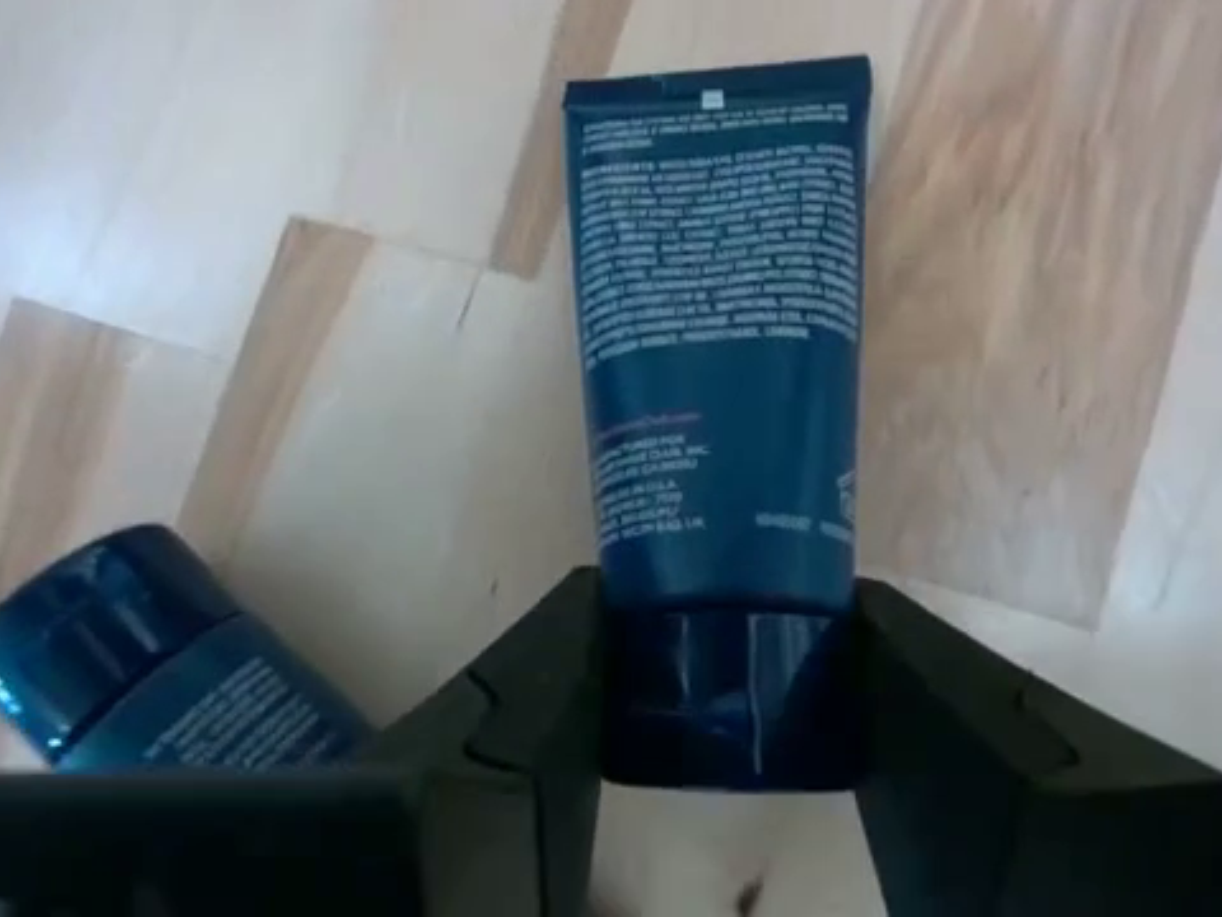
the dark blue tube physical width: 0.033 meters
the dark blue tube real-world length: 0.090 meters
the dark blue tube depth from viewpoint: 0.097 meters
